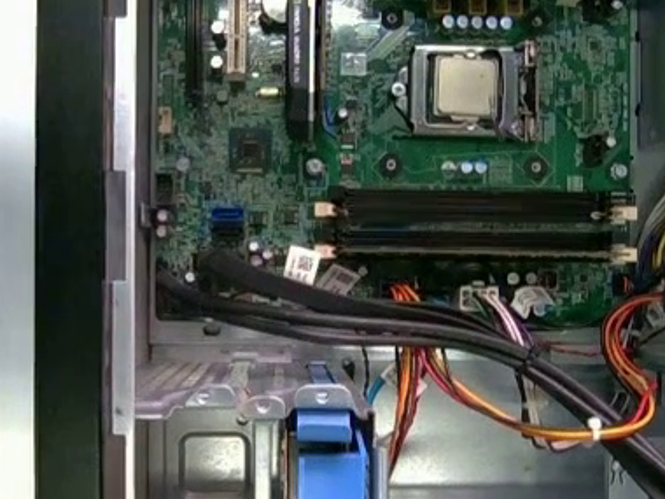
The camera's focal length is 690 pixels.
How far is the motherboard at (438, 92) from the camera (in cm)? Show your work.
Physical span ≈ 24.3 cm
Opposite edges: (156, 92), (632, 92)
Span in pixels = 632 - 156 = 476 px
Depth = focal length × physical span / span in pixels = 690 × 24.3 / 476 = 35.2 cm
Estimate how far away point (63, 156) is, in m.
0.192
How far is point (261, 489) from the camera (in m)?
0.215
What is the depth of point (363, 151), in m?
0.349
